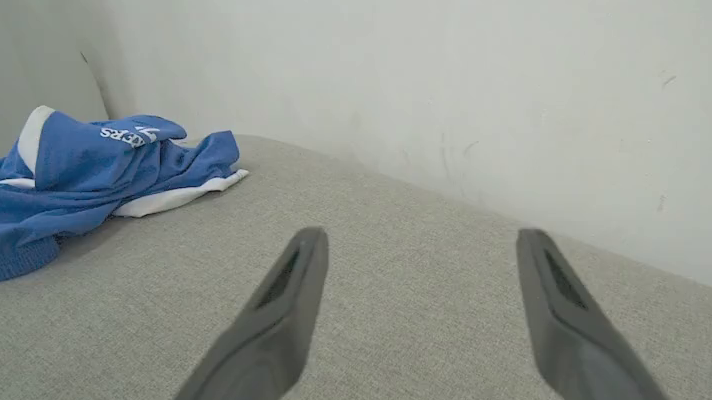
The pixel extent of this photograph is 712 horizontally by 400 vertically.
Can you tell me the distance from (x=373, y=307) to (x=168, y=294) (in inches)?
5.53

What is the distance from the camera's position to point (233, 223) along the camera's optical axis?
43.3 centimetres

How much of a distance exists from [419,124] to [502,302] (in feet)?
1.131

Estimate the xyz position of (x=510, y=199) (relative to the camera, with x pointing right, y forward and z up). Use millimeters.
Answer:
(191, 595, 0)

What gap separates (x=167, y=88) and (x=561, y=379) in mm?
1002

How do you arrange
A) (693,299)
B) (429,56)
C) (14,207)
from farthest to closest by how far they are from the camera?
(429,56), (14,207), (693,299)

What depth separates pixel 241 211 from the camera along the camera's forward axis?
0.452 m

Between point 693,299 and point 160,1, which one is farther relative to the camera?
point 160,1

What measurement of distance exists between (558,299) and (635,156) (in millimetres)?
467

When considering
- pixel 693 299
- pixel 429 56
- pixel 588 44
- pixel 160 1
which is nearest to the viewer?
pixel 693 299

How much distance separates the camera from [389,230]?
0.422 m

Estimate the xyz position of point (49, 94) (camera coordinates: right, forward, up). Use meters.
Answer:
(-0.558, 0.964, 0.194)

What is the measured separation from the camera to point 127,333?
0.329 metres

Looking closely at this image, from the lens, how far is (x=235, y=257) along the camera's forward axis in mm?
389

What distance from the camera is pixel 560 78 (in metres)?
0.486

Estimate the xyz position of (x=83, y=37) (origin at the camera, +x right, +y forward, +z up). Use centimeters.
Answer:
(-56.3, 108.1, 33.9)

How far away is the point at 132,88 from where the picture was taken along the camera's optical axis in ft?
3.452

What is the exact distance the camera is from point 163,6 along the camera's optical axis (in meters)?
0.859

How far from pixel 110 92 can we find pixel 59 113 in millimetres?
769

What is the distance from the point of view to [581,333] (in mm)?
75

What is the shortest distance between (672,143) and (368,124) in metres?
0.387

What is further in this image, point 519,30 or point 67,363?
point 519,30
